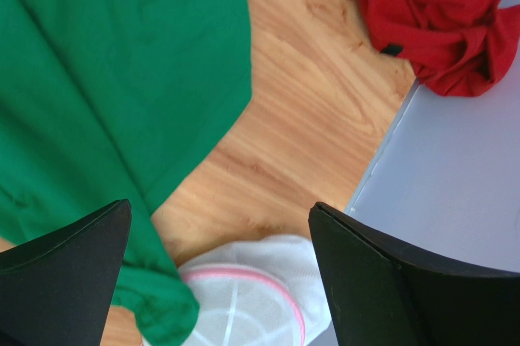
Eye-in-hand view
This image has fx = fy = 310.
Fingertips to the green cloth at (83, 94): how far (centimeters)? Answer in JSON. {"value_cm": 15.8}
